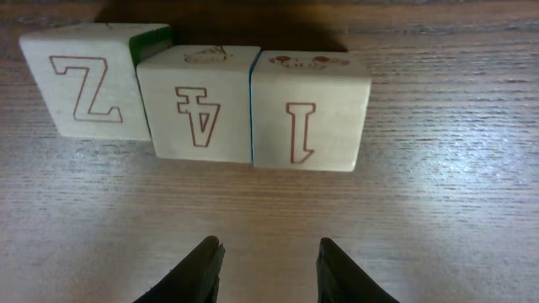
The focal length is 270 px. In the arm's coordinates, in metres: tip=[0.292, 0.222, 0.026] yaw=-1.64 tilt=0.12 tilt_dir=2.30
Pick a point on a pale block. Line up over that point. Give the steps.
Pale block: at (194, 78)
Spot straight below the gripper: (274, 185)
Gap right in the image ≈ -0.020 m
Gap up in the image ≈ 0.058 m
Image right, in the arm's axes = (cos(yaw), sin(yaw)) = (cos(-1.64), sin(-1.64)) = (-0.069, -0.998)
Image up, in the arm's axes = (-sin(yaw), cos(yaw)) = (0.998, -0.069)
Move = gap right × image right + gap up × image up = -0.020 × (-0.069, -0.998) + 0.058 × (0.998, -0.069) = (0.059, 0.016) m
Target = tip + move = (0.292, 0.222) + (0.059, 0.016) = (0.351, 0.238) m
Distance to move = √(0.059² + 0.016²) = 0.061 m
Already lined up (within 0.02 m)? 0.061 ≥ 0.02, so no
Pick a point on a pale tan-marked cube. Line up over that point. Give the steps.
Pale tan-marked cube: at (309, 85)
Spot straight below the gripper: (274, 185)
Gap right in the image ≈ 0.011 m
Gap up in the image ≈ 0.057 m
Image right, in the arm's axes = (cos(yaw), sin(yaw)) = (cos(-1.64), sin(-1.64)) = (-0.069, -0.998)
Image up, in the arm's axes = (-sin(yaw), cos(yaw)) = (0.998, -0.069)
Move = gap right × image right + gap up × image up = 0.011 × (-0.069, -0.998) + 0.057 × (0.998, -0.069) = (0.056, -0.015) m
Target = tip + move = (0.292, 0.222) + (0.056, -0.015) = (0.348, 0.207) m
Distance to move = √(0.056² + (-0.015)²) = 0.058 m
Already lined up (within 0.02 m)? 0.058 ≥ 0.02, so no
